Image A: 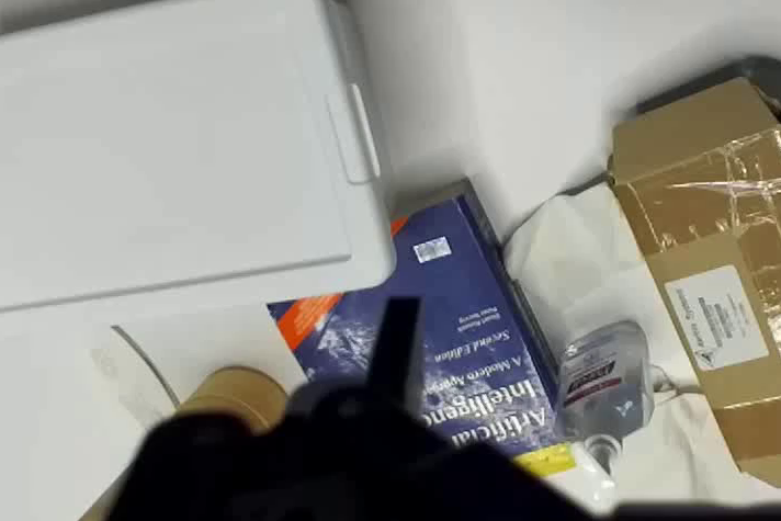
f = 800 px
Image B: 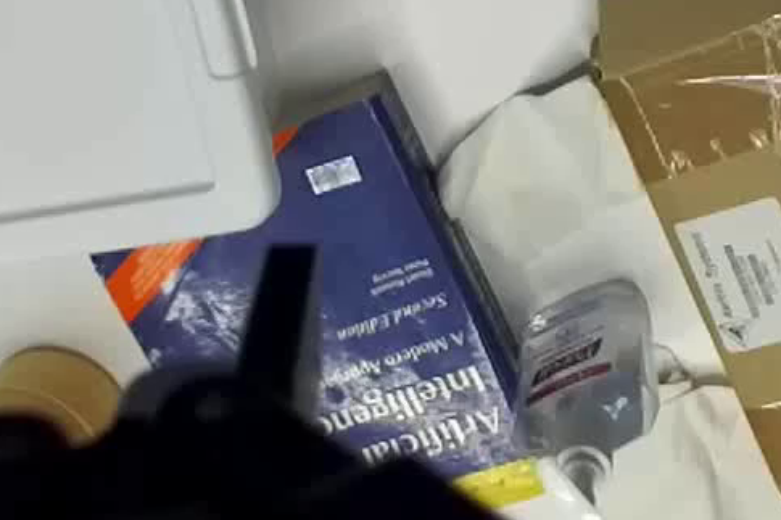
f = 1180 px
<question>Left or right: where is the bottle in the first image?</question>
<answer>right</answer>
